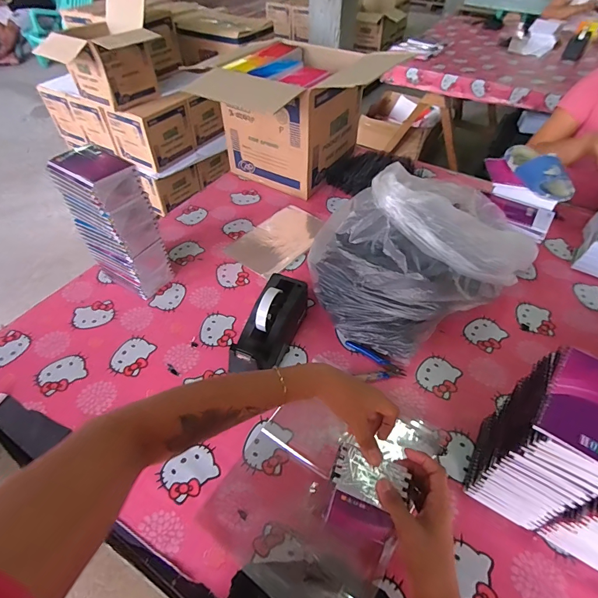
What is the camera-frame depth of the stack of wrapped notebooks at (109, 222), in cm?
72.3
